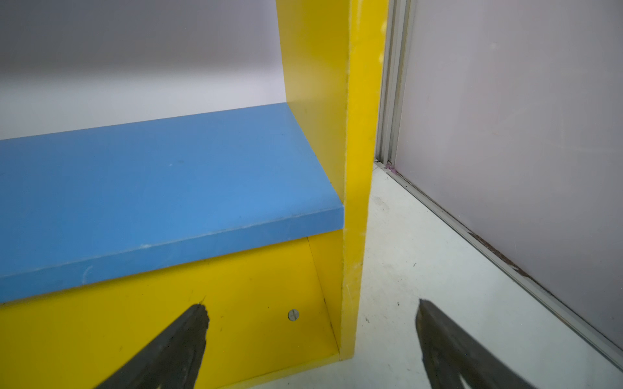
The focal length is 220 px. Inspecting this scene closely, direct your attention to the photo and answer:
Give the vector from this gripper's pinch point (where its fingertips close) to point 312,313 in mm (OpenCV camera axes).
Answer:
(5, 54, 100)

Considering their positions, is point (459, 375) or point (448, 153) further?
point (448, 153)

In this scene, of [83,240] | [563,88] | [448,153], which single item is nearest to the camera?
[83,240]

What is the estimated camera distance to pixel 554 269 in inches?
9.10

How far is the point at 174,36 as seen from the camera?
307 millimetres

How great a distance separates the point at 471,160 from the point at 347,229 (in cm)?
28.2

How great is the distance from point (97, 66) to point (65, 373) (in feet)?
1.101

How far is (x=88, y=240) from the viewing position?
97 millimetres

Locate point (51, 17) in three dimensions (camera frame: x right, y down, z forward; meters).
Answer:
(-0.315, -0.196, 0.267)

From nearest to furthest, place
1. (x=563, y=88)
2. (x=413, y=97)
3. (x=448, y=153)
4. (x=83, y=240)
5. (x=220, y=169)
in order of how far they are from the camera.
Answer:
(x=83, y=240), (x=220, y=169), (x=563, y=88), (x=448, y=153), (x=413, y=97)

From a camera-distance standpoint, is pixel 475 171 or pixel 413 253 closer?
pixel 413 253

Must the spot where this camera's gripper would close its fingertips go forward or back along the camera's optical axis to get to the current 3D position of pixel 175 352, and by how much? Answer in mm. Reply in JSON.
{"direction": "back", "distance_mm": 20}

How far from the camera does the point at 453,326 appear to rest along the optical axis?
0.074 m

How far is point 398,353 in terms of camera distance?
175 mm

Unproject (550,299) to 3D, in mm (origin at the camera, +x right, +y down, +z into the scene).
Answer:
(234, 101, 210)

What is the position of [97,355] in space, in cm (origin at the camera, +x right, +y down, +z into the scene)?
(-17.1, 12.7, 17.7)

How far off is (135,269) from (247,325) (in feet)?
0.403

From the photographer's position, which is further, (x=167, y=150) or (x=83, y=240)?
(x=167, y=150)

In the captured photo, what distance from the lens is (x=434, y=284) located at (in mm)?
222

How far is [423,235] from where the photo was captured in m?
0.281

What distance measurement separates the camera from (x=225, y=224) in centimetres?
9.9

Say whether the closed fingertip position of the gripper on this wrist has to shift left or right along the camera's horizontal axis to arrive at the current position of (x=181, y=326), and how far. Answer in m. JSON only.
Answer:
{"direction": "left", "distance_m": 0.045}

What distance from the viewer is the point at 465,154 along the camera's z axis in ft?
1.002

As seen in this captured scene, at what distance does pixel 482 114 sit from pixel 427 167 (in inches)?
4.39

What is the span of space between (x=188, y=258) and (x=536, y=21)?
1.150 ft

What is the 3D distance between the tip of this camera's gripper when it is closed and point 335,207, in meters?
0.045

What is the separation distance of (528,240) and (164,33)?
524mm
